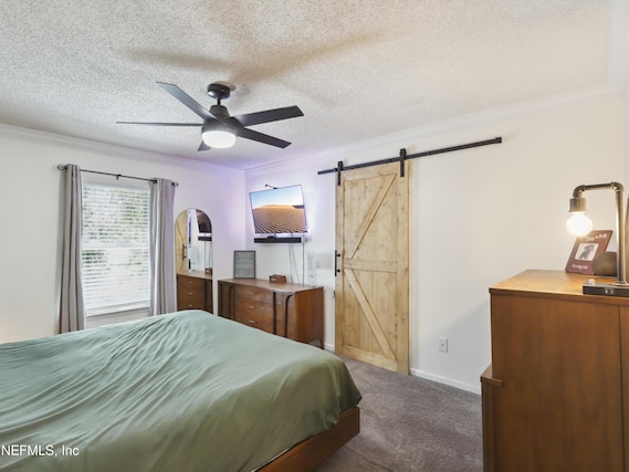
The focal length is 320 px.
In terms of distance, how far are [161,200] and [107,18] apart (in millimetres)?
2704

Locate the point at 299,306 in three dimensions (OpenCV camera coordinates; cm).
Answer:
(-18, 83, 374)

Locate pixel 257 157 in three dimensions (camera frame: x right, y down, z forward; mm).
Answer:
(-790, -1075, 4342)

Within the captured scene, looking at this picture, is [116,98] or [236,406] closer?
[236,406]

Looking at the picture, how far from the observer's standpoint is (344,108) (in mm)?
2742

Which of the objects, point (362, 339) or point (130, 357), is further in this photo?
point (362, 339)

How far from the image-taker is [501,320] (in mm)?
1412

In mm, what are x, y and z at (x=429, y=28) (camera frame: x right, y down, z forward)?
(607, -1099, 1688)

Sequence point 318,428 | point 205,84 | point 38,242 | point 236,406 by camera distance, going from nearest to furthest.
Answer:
point 236,406 < point 318,428 < point 205,84 < point 38,242

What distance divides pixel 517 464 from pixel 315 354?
3.65ft

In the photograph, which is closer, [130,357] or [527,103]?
[130,357]

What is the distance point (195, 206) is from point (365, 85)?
3.11 metres

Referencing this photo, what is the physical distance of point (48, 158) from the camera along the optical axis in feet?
10.9

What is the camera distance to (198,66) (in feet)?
6.68

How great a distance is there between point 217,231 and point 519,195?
382cm

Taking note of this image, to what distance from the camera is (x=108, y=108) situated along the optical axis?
2.66m

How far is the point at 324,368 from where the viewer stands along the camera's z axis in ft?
6.36

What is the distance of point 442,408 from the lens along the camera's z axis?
263 centimetres

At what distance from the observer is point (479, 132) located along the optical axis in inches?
115

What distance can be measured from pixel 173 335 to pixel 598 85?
142 inches

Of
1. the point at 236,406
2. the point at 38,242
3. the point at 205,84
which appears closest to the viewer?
the point at 236,406

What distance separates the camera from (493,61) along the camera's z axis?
6.64 feet

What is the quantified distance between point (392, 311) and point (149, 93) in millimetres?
3004
